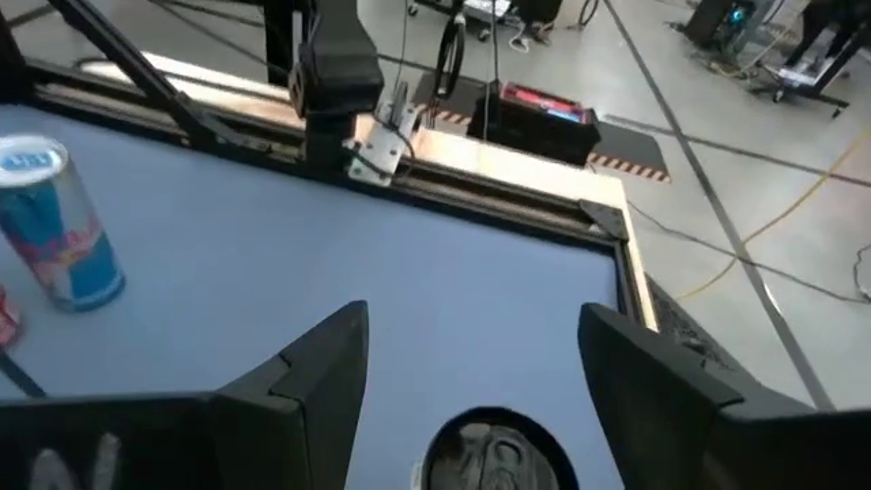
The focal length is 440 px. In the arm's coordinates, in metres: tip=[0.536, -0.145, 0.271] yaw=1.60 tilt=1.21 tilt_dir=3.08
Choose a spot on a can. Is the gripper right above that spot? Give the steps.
Can: at (49, 222)
Going straight down, the gripper lands: below the picture
Gap right in the picture ≈ -0.243 m
Gap up in the picture ≈ 0.161 m
Picture right, in the arm's axes = (cos(yaw), sin(yaw)) = (cos(1.60), sin(1.60)) = (-0.029, 1.000)
Picture up, in the arm's axes = (-sin(yaw), cos(yaw)) = (-1.000, -0.029)
Move = gap right × picture right + gap up × picture up = -0.243 × (-0.029, 1.000) + 0.161 × (-1.000, -0.029) = (-0.154, -0.248) m
Target = tip + move = (0.536, -0.145) + (-0.154, -0.248) = (0.382, -0.393) m
Length of the move = √((-0.154)² + (-0.248)²) = 0.292 m
Lined up (within 0.02 m)? 0.292 ≥ 0.02, so no
